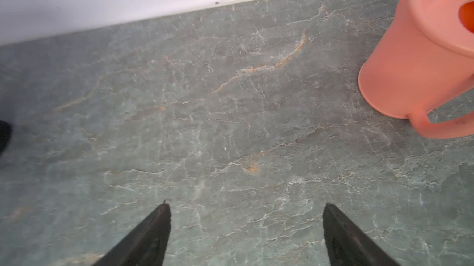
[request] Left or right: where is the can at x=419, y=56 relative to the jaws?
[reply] Right
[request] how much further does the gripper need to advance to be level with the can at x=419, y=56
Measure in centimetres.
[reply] 10.5 cm
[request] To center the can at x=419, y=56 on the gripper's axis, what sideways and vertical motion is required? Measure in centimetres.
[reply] Right: 15.7 cm, up: 6.0 cm
